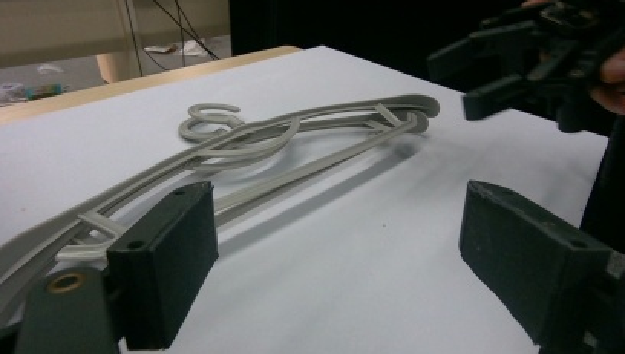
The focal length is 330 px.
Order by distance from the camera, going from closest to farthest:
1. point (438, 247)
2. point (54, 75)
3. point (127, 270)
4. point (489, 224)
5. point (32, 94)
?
1. point (127, 270)
2. point (489, 224)
3. point (438, 247)
4. point (32, 94)
5. point (54, 75)

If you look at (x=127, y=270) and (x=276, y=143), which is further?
(x=276, y=143)

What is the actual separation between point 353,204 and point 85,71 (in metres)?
2.381

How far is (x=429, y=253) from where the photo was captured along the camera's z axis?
0.263 metres

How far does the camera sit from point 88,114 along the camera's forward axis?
0.385 metres

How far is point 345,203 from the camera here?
30.3 centimetres

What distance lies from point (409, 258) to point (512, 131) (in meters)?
0.303

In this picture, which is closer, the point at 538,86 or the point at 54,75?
the point at 538,86

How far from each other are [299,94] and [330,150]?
5.96 inches

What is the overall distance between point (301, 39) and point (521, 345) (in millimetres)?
1431

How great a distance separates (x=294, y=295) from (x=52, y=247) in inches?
6.35

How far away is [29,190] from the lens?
27.6cm

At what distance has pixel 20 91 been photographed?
172.1cm

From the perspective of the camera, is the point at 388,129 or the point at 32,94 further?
the point at 32,94

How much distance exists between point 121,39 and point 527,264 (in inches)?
72.13

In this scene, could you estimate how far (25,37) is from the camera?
50.92 inches

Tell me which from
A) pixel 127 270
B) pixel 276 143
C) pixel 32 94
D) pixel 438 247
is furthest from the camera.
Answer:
pixel 32 94

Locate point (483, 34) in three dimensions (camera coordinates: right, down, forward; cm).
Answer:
(14.7, -12.3, 28.5)

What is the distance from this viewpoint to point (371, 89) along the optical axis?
52.2 cm

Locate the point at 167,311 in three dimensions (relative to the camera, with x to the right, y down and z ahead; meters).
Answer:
(-0.031, 0.029, 0.071)

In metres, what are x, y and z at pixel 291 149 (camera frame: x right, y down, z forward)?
(-0.023, -0.030, 0.366)

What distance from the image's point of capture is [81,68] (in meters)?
2.078

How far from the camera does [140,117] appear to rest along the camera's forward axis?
0.392 meters
